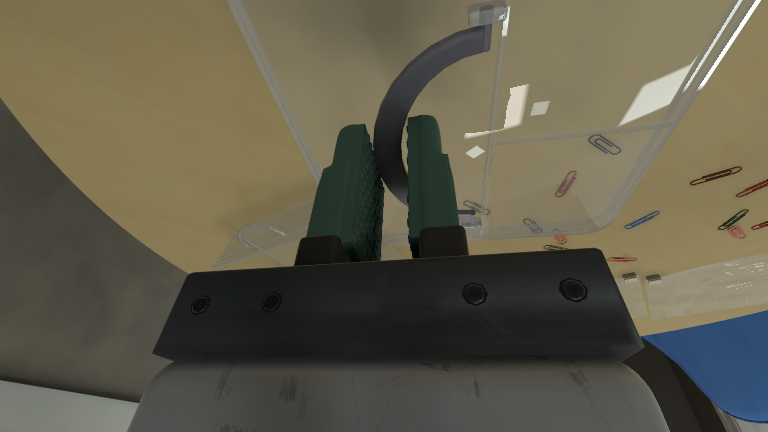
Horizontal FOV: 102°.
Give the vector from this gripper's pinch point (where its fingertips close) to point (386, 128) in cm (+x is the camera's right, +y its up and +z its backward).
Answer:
(-0.3, 0.8, 1.6)

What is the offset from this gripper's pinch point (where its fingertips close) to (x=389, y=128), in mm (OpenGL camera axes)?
(-2, 8, 16)

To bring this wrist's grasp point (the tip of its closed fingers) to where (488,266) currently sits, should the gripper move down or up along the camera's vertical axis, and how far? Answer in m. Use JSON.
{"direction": "down", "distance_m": 0.034}

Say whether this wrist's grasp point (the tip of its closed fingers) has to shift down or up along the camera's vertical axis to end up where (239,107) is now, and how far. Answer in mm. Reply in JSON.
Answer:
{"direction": "up", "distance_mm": 45}

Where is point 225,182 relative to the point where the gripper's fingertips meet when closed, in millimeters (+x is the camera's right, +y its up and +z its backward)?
(-133, 3, -126)

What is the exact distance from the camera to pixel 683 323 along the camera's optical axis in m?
0.455

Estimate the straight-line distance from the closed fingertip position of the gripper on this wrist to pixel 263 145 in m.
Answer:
0.133

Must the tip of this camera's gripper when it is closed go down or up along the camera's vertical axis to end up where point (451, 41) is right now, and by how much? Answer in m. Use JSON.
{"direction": "up", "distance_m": 0.026}

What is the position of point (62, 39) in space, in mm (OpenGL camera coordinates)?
(-174, 96, -170)

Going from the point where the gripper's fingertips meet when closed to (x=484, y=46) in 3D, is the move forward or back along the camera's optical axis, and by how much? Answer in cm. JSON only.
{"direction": "back", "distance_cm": 4.0}

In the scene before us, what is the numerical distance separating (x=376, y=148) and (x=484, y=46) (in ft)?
0.163

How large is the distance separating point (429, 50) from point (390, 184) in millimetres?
58

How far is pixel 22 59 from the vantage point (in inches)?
7.09

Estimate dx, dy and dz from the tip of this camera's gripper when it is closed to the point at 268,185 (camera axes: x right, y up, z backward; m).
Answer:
(-0.098, 0.001, -0.127)

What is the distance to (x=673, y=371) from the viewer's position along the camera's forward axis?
8.195 ft

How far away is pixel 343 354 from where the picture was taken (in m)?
0.061

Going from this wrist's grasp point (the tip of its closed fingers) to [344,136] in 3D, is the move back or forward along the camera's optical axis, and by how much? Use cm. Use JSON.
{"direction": "back", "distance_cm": 1.7}

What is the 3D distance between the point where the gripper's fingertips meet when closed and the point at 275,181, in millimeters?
153

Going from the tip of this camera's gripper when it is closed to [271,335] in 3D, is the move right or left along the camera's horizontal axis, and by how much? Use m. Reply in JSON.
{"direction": "left", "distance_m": 0.027}
